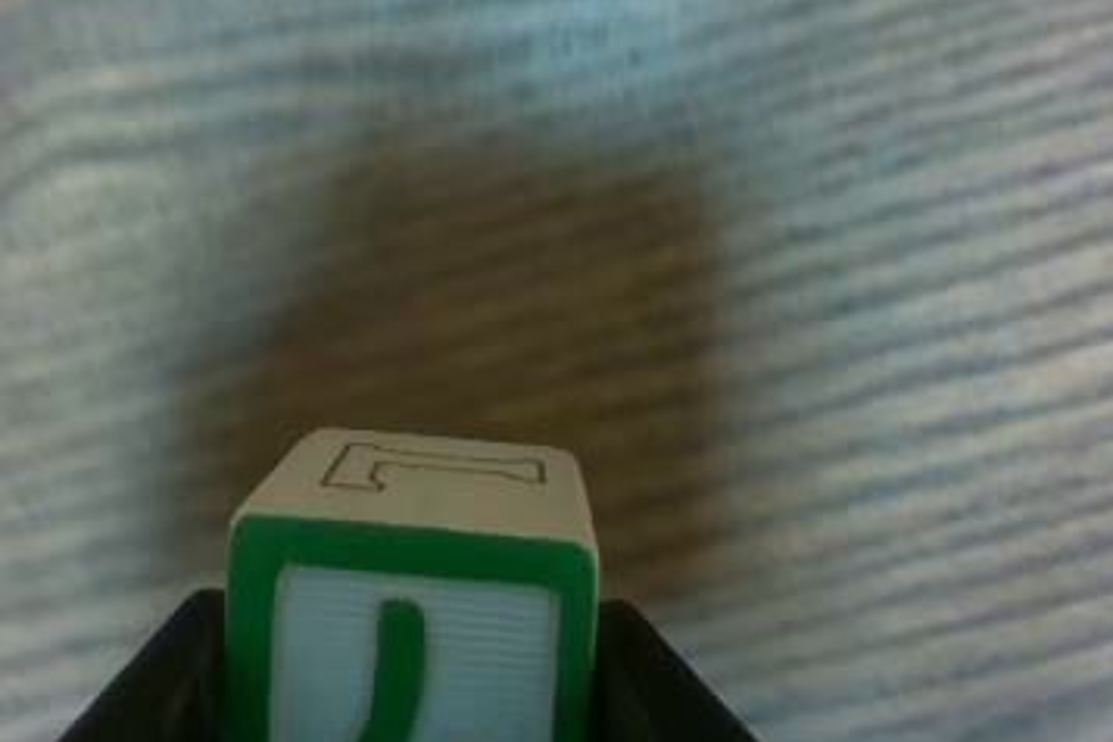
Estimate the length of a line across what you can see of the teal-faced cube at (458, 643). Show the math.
True span: about 2.7 cm
Edges: (229, 635), (591, 648)
Apparent span = sqrt((591 - 229)^2 + (648 - 635)^2) = 362 px
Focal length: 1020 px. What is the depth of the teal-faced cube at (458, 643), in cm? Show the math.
Distance from the camera = focal length * true span / apparent span = 1020 * 2.7 / 362 = 7.6 cm
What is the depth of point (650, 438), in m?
0.107
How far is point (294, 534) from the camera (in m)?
0.075
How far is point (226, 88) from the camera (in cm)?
10.7
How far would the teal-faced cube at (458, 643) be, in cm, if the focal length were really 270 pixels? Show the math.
Distance from the camera = focal length * true span / apparent span = 270 * 2.7 / 362 = 2.0 cm
